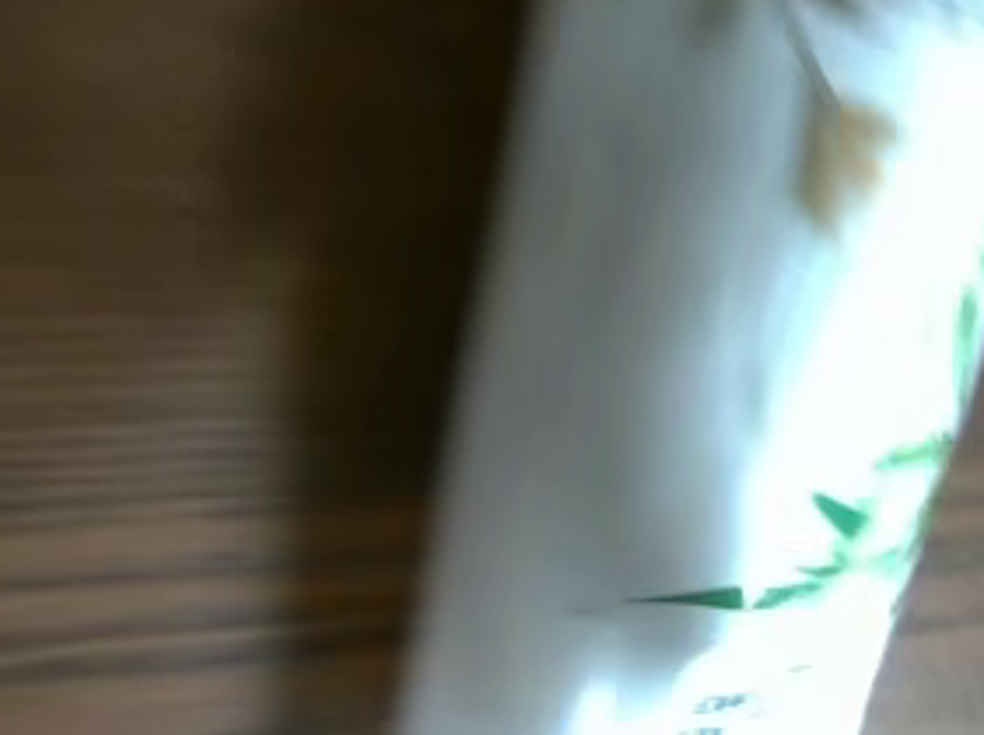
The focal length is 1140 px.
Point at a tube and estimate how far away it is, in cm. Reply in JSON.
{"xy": [807, 29], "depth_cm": 10.6}
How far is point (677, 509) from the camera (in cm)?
12.0
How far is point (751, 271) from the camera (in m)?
0.112
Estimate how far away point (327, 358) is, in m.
0.129
